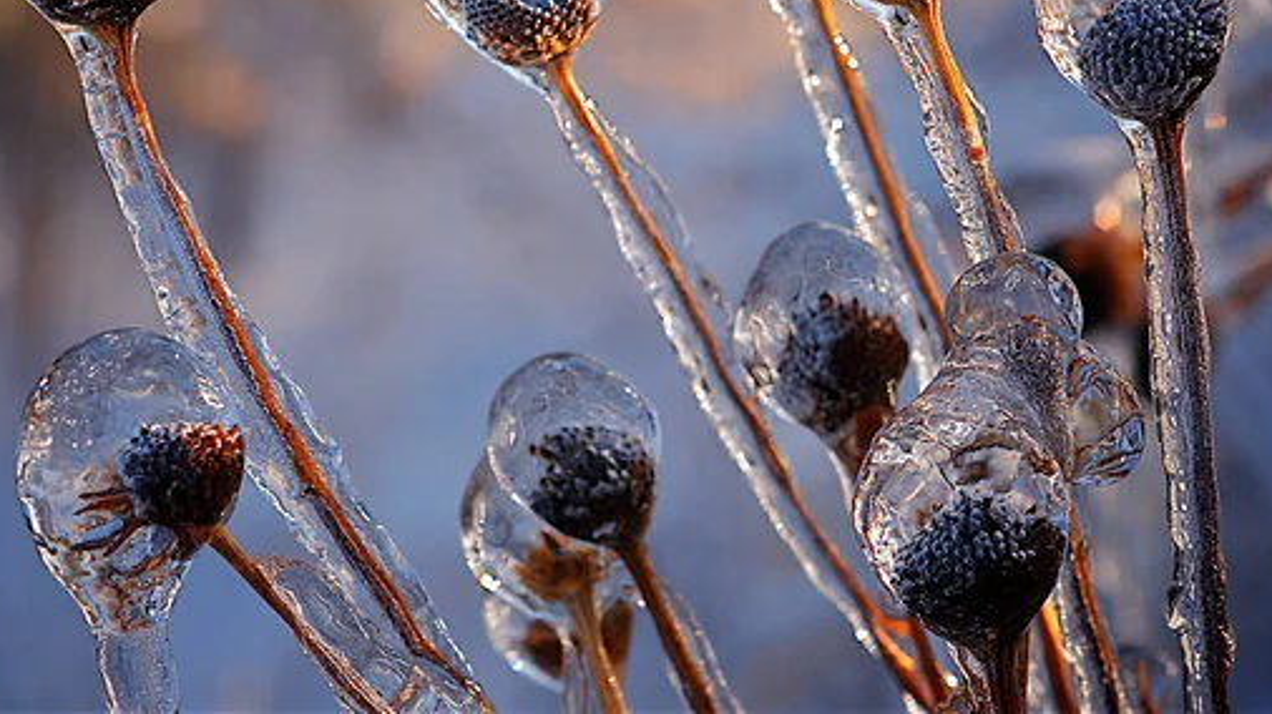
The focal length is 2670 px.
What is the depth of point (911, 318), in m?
0.31
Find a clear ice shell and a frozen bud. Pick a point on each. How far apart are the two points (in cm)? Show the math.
Clear ice shell: at (89, 466), depth ≈ 25.0 cm
Frozen bud: at (1132, 1), depth ≈ 26.0 cm
Difference across the image ≈ 10.9 cm
Depth difference = 26.0 − 25.0 = 1.0 cm
Straight-line distance = √(difference across the image² + depth difference²) = √(10.9² + 1.0²) = 10.9 cm
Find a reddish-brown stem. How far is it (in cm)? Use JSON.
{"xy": [878, 157], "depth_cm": 31.7}
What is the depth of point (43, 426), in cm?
25.2
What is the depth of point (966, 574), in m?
0.23
